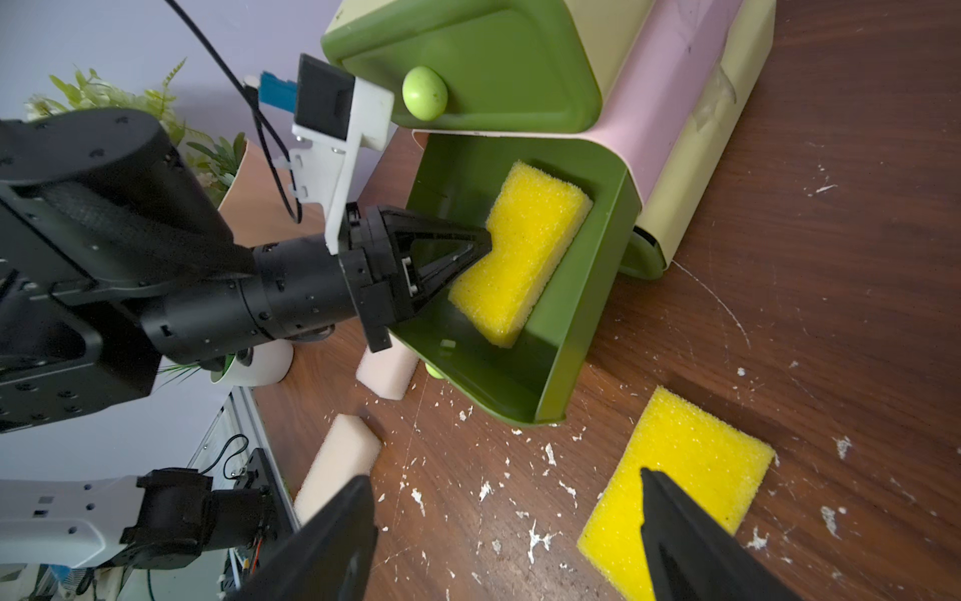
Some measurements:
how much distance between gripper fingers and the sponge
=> 180 mm
